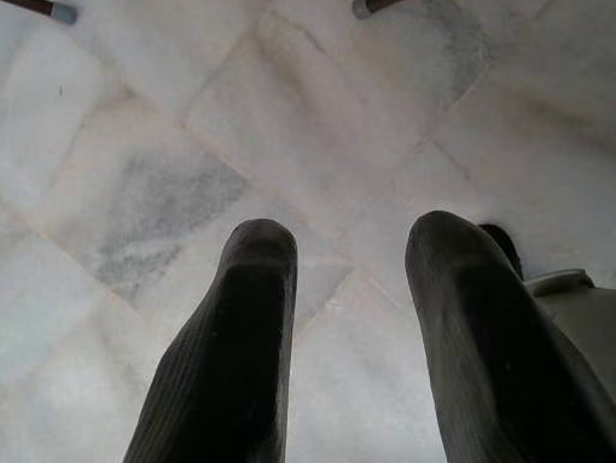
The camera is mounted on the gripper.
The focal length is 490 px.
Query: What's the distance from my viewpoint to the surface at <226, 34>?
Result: 26.8in
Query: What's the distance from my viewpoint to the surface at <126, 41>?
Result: 27.9in
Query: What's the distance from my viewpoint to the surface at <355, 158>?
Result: 26.1in
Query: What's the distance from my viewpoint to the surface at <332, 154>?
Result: 26.2in
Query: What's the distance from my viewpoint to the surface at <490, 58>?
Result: 24.6in
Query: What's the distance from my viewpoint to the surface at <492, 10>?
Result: 24.4in
